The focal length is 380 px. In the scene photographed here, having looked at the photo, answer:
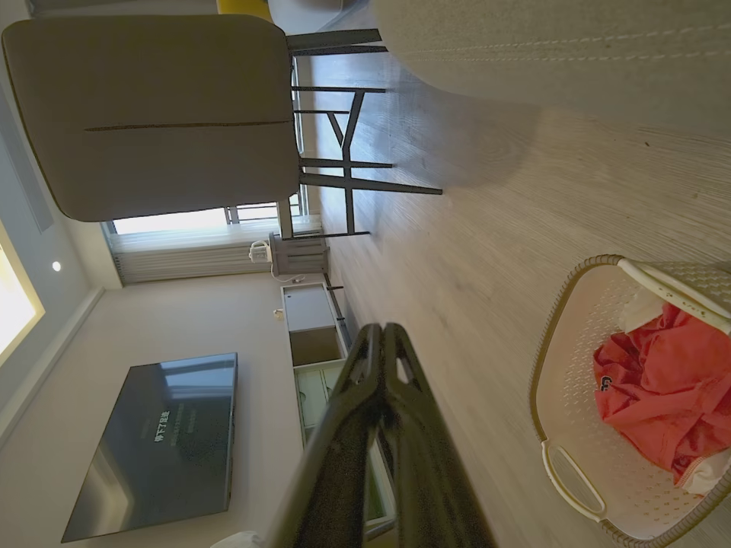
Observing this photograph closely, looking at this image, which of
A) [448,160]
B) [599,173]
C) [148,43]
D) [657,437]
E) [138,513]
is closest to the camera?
[657,437]

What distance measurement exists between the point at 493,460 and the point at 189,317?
263.8 cm

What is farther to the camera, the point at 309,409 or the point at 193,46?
the point at 309,409

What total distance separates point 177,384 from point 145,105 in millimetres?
2005

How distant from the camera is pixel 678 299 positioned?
28.7cm

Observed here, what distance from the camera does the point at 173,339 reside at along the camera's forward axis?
2.772 metres

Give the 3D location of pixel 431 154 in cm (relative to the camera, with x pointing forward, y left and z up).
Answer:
(111.5, -19.9, 36.0)

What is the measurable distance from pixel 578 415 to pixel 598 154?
1.202 feet

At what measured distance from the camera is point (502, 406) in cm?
88.4

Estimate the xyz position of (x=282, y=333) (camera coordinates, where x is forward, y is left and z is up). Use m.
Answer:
(2.715, 0.589, -0.425)

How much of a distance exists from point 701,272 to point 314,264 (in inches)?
113.86

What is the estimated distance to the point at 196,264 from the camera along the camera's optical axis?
333.5cm

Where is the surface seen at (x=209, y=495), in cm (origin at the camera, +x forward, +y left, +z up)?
(173.8, 71.8, -101.7)

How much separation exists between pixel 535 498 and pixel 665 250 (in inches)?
24.22

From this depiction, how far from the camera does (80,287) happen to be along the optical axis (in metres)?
3.274

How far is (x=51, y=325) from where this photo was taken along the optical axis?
2877 millimetres

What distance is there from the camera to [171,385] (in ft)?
7.623

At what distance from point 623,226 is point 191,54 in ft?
2.761

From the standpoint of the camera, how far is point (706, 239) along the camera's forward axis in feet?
1.299

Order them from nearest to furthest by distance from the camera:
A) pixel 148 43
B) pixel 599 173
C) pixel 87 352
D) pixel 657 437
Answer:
pixel 657 437 → pixel 599 173 → pixel 148 43 → pixel 87 352

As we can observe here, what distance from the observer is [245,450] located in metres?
1.991

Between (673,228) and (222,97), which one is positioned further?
(222,97)
